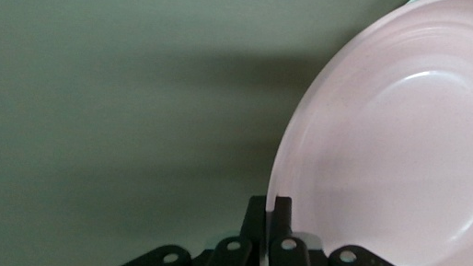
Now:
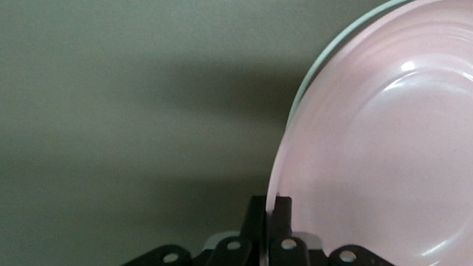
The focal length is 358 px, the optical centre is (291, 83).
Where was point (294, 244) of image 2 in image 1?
on the gripper
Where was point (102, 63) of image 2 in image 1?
[232, 51]
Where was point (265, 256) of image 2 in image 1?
on the gripper
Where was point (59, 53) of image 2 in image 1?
[203, 48]
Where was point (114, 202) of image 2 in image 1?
[246, 146]
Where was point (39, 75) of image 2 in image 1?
[190, 65]
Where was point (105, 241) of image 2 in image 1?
[242, 174]
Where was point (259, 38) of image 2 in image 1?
[336, 22]
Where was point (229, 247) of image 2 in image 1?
on the gripper
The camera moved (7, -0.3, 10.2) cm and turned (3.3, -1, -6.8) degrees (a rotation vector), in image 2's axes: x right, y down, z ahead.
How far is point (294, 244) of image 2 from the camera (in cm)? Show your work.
Same point in image 1: it moves with the camera, so can't triangulate
Estimated depth ≈ 11.8 cm
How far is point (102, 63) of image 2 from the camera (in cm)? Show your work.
Same point in image 1: (232, 51)
Lens distortion: small
Without the rotation = (232, 51) rotated by (-3.3, 1, 6.8) degrees = (242, 65)
Shift in x = 242 - 102 = 140 px
Pixels from centre = 242 - 291 = -49 px
Depth = (focal length × move right - pixels from centre × move ahead) / shift = (358 × 7 - (-49) × 10.2) / 140 = (2506 - (-499.8)) / 140 = 3005.8 / 140 = 21.5 cm
